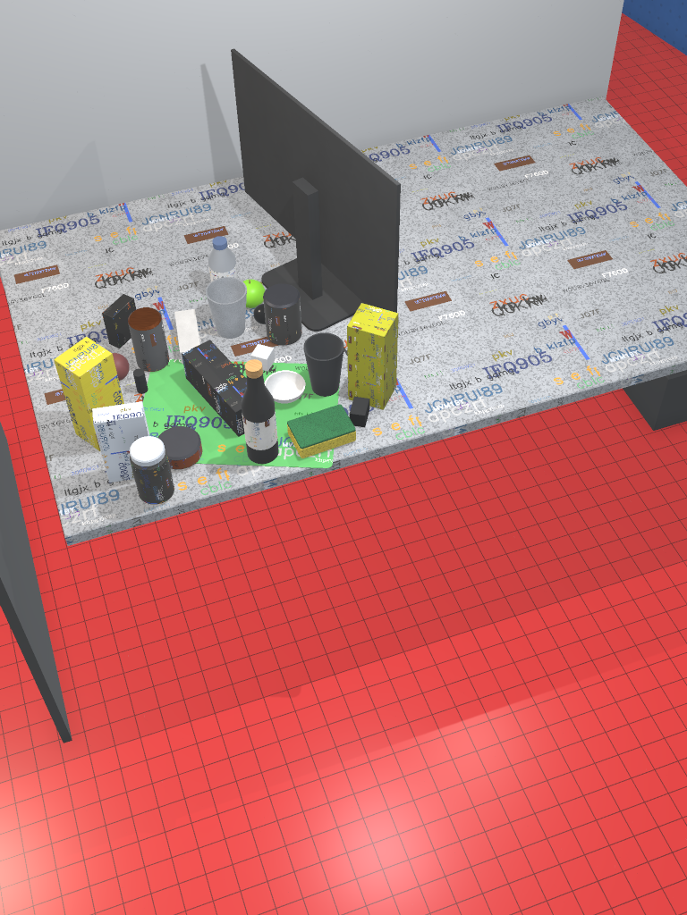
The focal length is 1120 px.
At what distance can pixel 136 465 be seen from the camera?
1.965 m

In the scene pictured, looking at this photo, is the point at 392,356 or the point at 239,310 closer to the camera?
the point at 392,356

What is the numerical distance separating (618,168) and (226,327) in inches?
42.14

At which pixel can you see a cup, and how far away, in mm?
(228, 306), 2240 mm

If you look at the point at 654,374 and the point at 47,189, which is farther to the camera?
the point at 47,189

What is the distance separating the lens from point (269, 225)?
2.565 m

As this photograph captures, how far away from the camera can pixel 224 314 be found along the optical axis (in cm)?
226.0

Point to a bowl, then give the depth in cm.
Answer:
(285,386), 222.5 cm

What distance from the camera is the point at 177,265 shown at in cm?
247.8

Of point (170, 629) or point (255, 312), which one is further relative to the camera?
point (170, 629)

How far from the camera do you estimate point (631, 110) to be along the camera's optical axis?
4068mm

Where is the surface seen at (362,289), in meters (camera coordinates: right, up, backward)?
(0.038, 0.333, -2.223)

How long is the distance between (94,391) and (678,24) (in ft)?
10.593

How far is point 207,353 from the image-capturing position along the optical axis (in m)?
2.194

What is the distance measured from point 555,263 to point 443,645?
0.918 m

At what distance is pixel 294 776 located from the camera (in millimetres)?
2429

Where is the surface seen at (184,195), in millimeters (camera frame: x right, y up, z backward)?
(-375, 620, -2644)

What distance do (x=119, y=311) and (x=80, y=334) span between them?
5.34 inches

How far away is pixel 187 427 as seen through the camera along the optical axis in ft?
6.943
